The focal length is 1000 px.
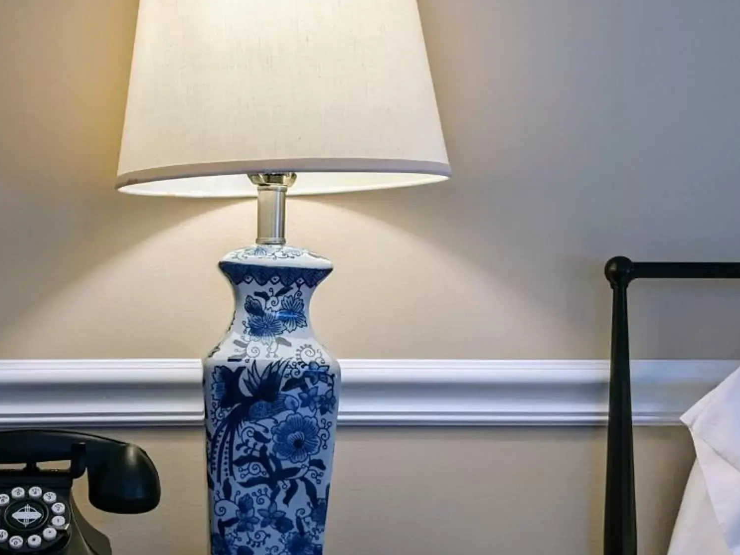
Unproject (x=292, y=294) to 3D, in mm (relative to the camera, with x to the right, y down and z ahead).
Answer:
(-80, 18, 1013)

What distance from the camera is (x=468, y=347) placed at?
1.28 m

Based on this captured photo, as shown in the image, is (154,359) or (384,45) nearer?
(384,45)

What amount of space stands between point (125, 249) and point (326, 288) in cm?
26

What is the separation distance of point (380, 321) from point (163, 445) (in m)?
0.31

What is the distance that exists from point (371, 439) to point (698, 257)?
18.6 inches

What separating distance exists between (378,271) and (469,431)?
0.23 m

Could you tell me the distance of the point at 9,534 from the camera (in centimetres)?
97

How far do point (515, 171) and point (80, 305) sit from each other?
57 cm

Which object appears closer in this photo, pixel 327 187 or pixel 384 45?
pixel 384 45

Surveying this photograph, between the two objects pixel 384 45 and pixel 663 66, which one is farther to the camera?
pixel 663 66

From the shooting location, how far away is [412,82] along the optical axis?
97 cm

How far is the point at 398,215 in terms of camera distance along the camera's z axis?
1.26 metres

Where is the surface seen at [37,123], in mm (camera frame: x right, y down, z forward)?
(-410, -190, 1187)

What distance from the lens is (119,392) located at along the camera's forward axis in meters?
1.21

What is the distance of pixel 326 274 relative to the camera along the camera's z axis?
103 centimetres

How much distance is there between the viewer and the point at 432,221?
1.27m

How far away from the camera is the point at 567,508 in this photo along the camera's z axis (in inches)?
51.7

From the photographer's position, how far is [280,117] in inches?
35.5

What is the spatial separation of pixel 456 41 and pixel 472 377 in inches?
16.5

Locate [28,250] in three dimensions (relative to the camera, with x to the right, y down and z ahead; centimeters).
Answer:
(-42, -3, 119)
